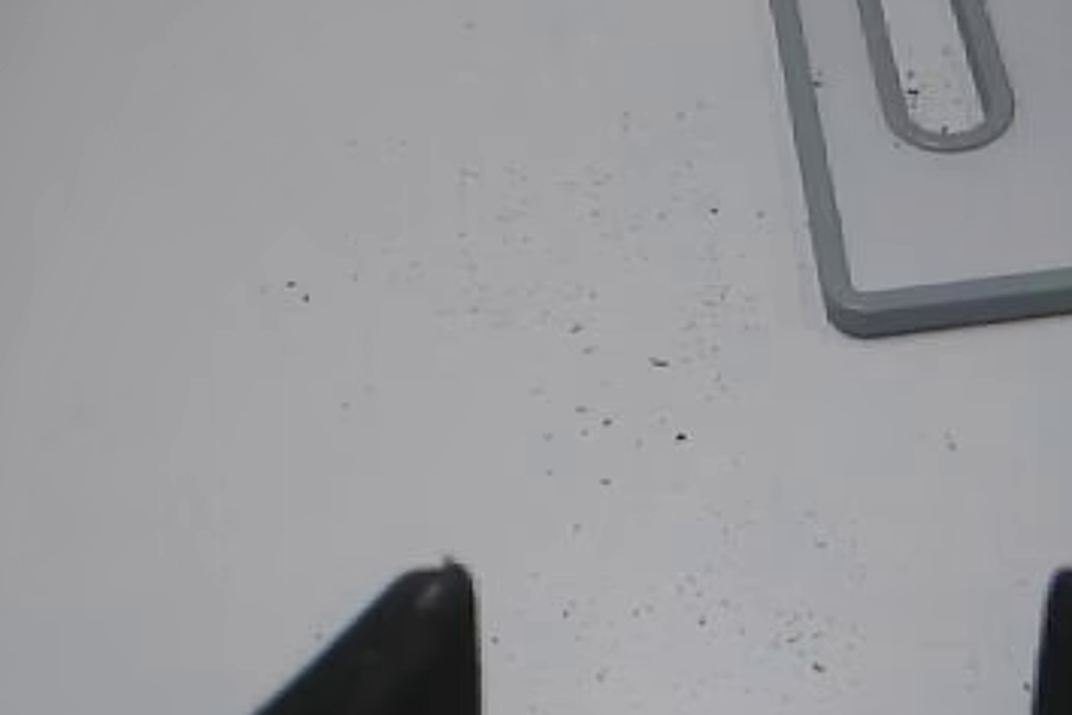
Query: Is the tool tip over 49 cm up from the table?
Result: no
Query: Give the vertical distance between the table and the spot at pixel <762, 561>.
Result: about 0.0 cm
